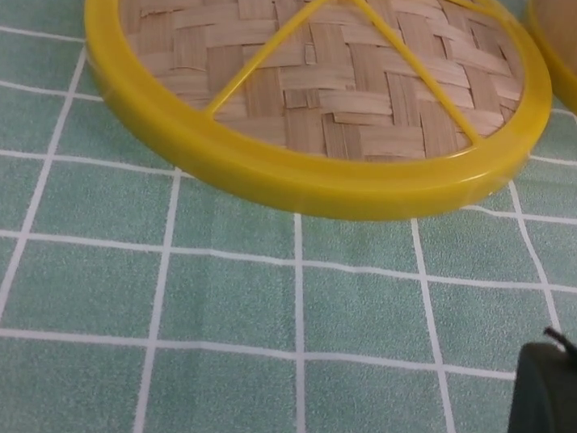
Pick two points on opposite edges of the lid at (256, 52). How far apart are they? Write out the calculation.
True size ~ 21.3 cm
Edges: (85, 4), (541, 133)
Apparent size = sqrt((541 - 85)**2 + (133 - 4)**2) = 474 px
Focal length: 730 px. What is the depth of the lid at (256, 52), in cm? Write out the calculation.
Depth = focal length * true size / apparent size = 730 * 21.3 / 474 = 32.8 cm
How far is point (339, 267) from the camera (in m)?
0.272
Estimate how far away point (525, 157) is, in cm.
32.3
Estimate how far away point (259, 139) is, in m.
0.286
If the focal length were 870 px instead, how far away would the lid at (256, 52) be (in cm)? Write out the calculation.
Depth = focal length * true size / apparent size = 870 * 21.3 / 474 = 39.1 cm
